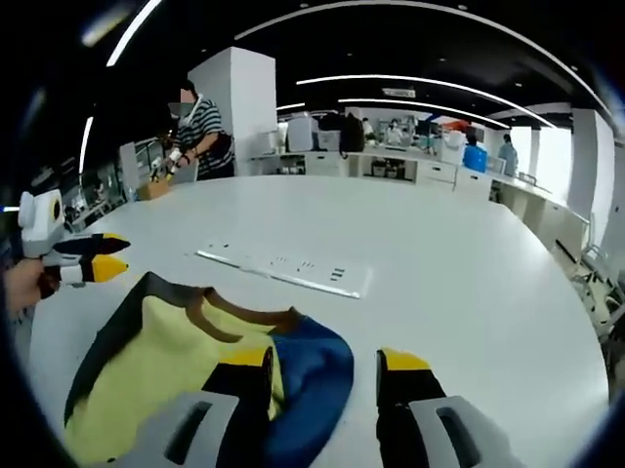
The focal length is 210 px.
<question>Find the depth of the white counter at (469,263).
(A) 27 centimeters (B) 14 centimeters</question>
<answer>A</answer>
<question>Say how far the white strip at (283,268) is from the white counter at (469,263).
(A) 5 centimeters (B) 10 centimeters (C) 16 centimeters (D) 28 centimeters</question>
<answer>D</answer>
<question>The white strip at (283,268) closer than 10 centimeters to the lens?
(A) Yes (B) No</question>
<answer>B</answer>
<question>Which lies at the greater depth: the surface at (429,127) or the surface at (252,205)?
(A) the surface at (429,127) (B) the surface at (252,205)</question>
<answer>A</answer>
<question>Along the viewing direction, how far away is the surface at (311,356)?
(A) 23 centimeters (B) 14 centimeters (C) 39 centimeters (D) 8 centimeters</question>
<answer>B</answer>
<question>which of the surface at (437,229) and the surface at (258,217) does the camera see from farther away
(A) the surface at (437,229) (B) the surface at (258,217)</question>
<answer>B</answer>
<question>Is the surface at (347,393) in front of the surface at (268,279), as seen from the camera?
(A) Yes (B) No</question>
<answer>A</answer>
